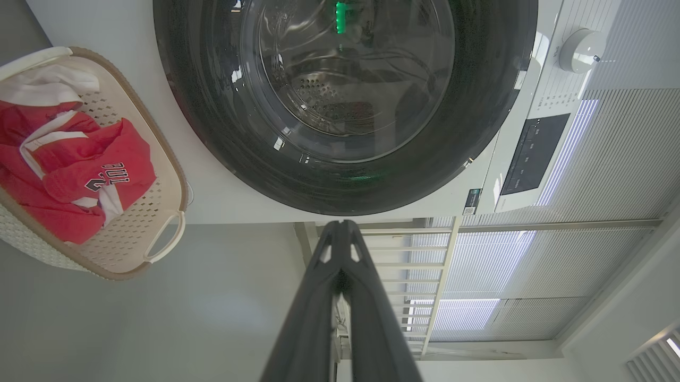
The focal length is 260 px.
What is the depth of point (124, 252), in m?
0.412
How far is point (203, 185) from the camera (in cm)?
52.4
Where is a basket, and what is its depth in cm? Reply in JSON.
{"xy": [112, 255], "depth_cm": 40.1}
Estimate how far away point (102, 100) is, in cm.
38.0
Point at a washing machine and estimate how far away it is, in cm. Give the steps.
Location: (383, 109)
Edges: (182, 111), (576, 111)
Apparent size = 576 - 182 = 394 px
Physical size ≈ 63.3 cm
Distance from the camera = focal length * physical size / apparent size = 260 * 63.3 / 394 = 41.8 cm
